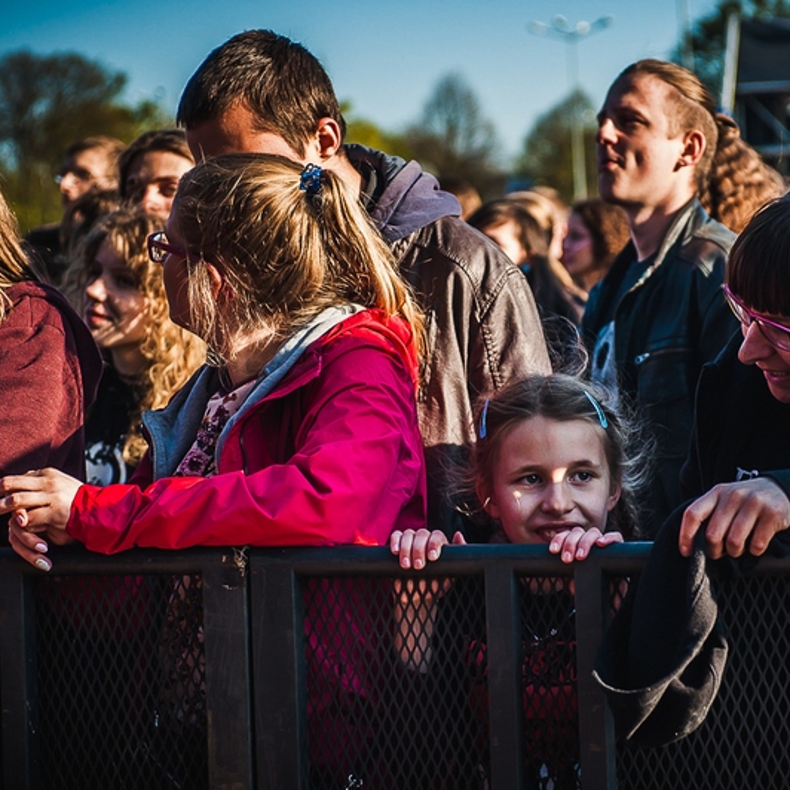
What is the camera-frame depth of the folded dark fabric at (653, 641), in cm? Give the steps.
Edge pixels: (703, 542), (618, 740)
Actual size across the view: about 31.1 cm
Size in pixels = sqrt((703 - 618)^2 + (740 - 542)^2) = 215 px
Focal length: about 1260 px
Depth = focal length * actual size / size in pixels = 1260 * 31.1 / 215 = 182.3 cm
